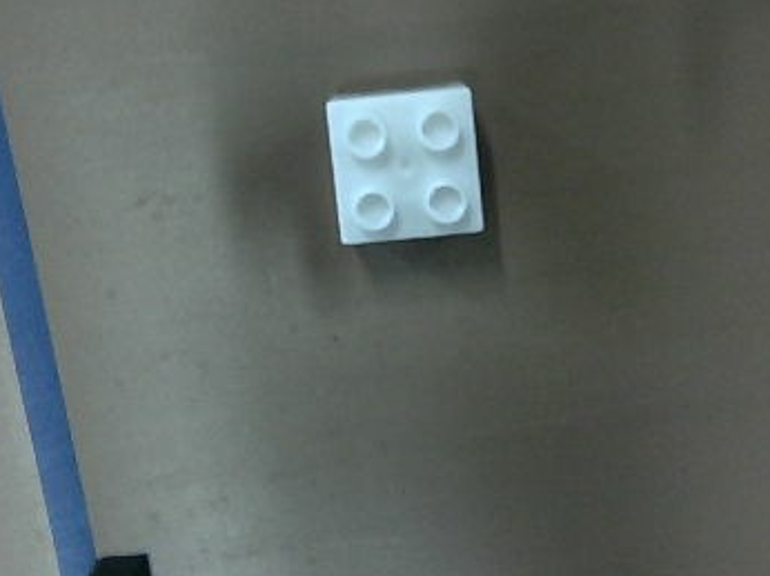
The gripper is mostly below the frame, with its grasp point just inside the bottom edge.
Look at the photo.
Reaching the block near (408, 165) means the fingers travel 1.0 cm to the left, 5.6 cm up and 7.1 cm forward.
